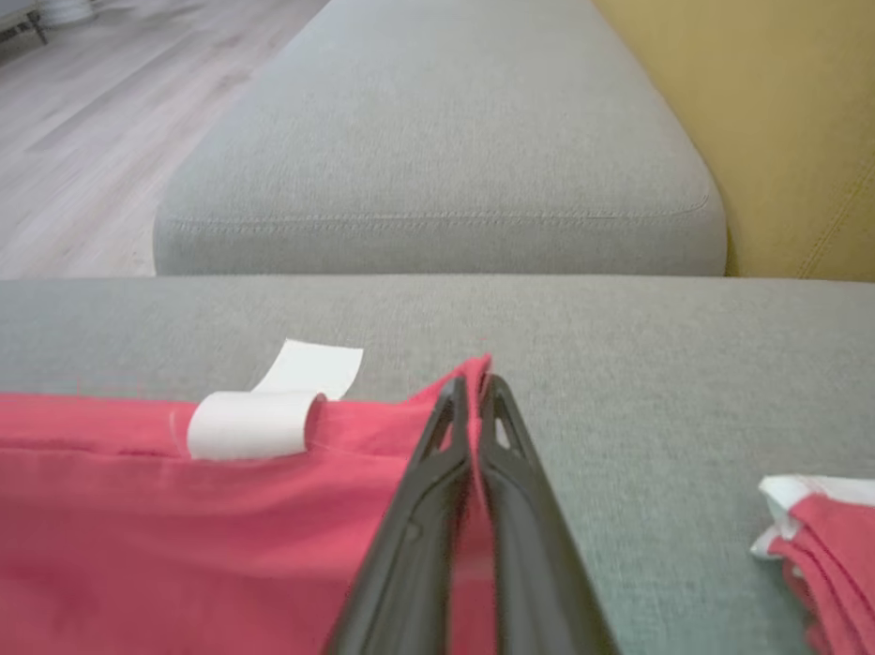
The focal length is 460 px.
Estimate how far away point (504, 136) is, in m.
0.43
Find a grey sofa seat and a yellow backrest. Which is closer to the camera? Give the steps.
Grey sofa seat: at (452, 141), depth ≈ 43.0 cm
Yellow backrest: at (865, 94), depth ≈ 30.5 cm
Comparison: 30.5 < 43.0
Closer: yellow backrest
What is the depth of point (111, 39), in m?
2.06
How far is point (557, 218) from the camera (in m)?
0.39
